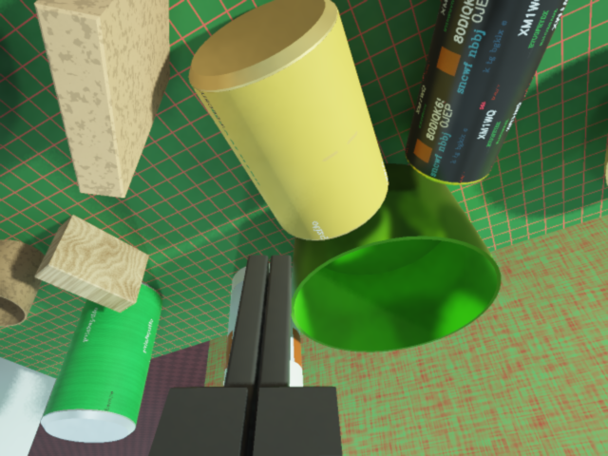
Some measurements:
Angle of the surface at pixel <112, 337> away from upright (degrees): 0 degrees
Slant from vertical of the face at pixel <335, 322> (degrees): 5 degrees
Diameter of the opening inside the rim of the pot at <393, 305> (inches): 5.5 inches
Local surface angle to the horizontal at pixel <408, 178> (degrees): 83 degrees
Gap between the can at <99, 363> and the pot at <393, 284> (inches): 5.5 inches
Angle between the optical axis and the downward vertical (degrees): 47 degrees
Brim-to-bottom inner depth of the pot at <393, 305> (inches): 2.9 inches
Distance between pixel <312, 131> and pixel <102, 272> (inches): 8.3 inches
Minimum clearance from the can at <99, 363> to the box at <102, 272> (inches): 0.7 inches
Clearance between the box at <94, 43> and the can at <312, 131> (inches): 0.6 inches
